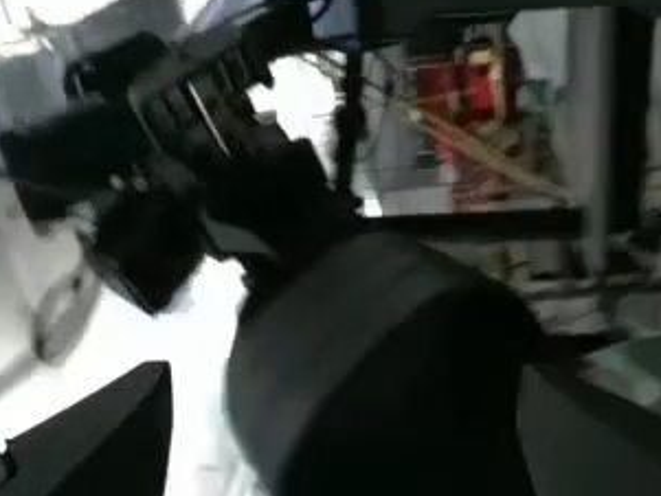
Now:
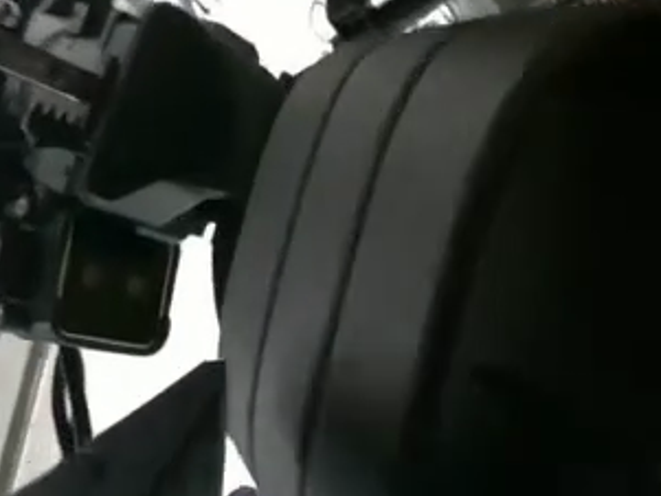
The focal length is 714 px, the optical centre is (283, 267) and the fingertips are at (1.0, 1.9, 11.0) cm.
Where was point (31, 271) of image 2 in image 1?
[121, 223]
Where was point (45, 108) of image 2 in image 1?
[207, 147]
